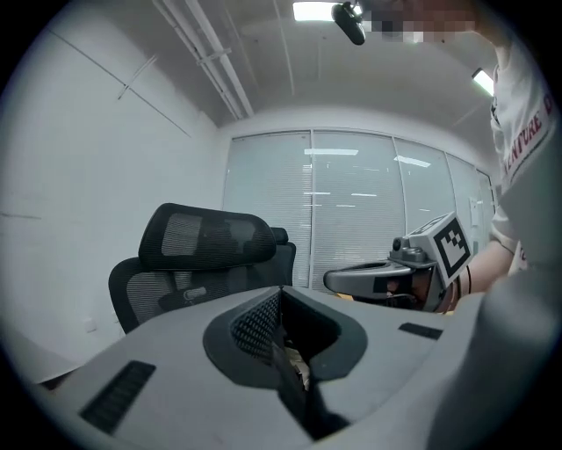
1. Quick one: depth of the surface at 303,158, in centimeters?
145.8
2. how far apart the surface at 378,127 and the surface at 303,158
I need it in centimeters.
116.6
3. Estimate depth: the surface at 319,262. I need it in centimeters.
133.0
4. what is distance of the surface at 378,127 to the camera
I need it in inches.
51.5
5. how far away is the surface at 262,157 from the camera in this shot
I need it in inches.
61.0
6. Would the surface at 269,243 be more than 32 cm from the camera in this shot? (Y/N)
Y
